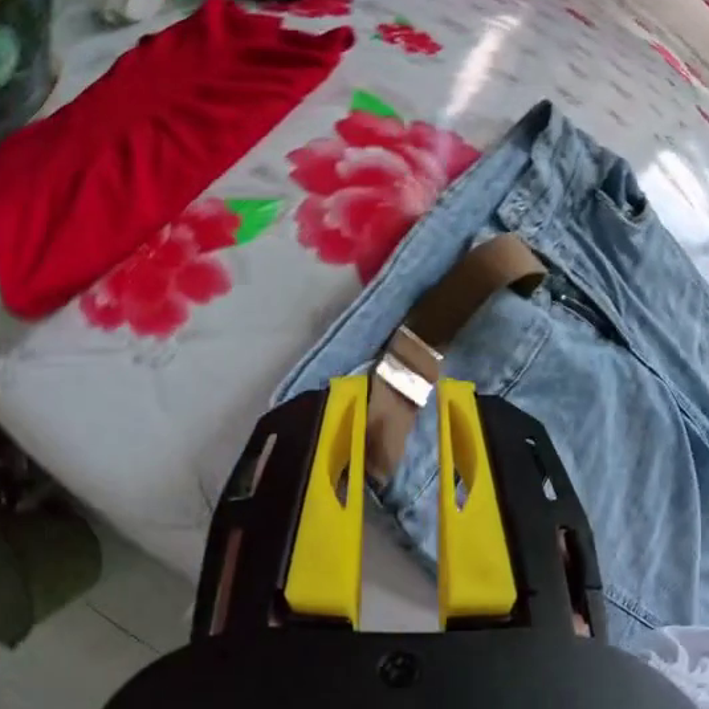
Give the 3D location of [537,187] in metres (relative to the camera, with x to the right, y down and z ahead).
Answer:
(0.145, -0.140, 0.265)

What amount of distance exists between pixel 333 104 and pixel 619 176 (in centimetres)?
26.1

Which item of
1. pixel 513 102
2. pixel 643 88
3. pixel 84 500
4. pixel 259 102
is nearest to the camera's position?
pixel 84 500

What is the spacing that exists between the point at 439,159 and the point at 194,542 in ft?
1.058

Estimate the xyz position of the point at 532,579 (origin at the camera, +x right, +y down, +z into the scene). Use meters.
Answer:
(0.032, 0.042, 0.057)

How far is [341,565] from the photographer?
6.5 cm

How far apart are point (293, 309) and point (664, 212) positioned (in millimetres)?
472

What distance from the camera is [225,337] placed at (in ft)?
0.698

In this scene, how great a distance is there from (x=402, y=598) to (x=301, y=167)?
11.54 inches

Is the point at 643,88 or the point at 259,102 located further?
the point at 643,88

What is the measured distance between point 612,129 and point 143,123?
0.545 m

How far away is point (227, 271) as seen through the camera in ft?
0.741

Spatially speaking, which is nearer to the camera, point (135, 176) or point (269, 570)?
point (269, 570)

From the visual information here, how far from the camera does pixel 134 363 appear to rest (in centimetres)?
19.7

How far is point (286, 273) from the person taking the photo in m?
0.232

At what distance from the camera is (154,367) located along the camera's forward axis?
0.653 feet

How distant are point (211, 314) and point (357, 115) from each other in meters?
0.206

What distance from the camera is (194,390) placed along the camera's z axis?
0.656 ft

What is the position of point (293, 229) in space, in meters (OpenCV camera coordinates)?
(-0.042, -0.083, 0.242)

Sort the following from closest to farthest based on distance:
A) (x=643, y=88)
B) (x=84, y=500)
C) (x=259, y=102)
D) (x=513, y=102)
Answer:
(x=84, y=500) < (x=259, y=102) < (x=513, y=102) < (x=643, y=88)

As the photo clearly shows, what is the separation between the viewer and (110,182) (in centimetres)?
20.6

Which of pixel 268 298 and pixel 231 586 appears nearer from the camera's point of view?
pixel 231 586

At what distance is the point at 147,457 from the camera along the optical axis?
185mm
